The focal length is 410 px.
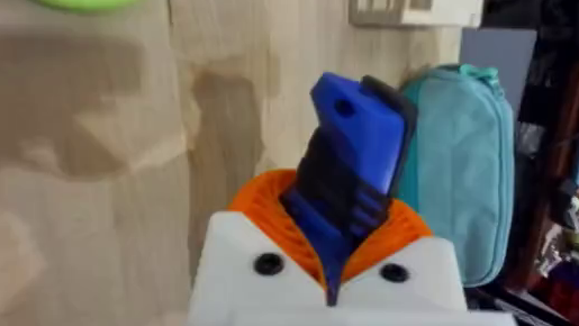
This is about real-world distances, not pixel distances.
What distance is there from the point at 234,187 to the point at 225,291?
165mm

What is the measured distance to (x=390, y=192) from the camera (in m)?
0.17

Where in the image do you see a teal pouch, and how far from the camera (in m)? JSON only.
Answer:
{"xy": [466, 162], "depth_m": 0.356}

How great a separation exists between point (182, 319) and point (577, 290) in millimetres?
3524

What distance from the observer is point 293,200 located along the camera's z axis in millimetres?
173

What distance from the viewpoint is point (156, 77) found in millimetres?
235

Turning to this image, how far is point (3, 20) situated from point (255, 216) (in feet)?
0.47

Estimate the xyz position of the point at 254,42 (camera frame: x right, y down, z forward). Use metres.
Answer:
(-0.022, -0.079, 0.268)

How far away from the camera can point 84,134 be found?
22.0 cm

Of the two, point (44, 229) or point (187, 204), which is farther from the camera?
point (187, 204)

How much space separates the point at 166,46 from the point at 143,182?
0.08m

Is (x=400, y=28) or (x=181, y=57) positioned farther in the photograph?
(x=400, y=28)

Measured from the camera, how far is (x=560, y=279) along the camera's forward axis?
299.1cm

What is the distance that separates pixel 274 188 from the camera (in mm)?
179

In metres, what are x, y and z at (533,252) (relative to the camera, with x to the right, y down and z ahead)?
(0.705, 0.259, 1.147)

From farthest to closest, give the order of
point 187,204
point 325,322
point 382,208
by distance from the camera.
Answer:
point 187,204 → point 382,208 → point 325,322

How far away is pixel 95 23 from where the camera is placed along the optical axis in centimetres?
21.0

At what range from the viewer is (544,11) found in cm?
222.4

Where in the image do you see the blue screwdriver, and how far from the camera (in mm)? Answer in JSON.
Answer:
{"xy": [347, 155], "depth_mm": 158}
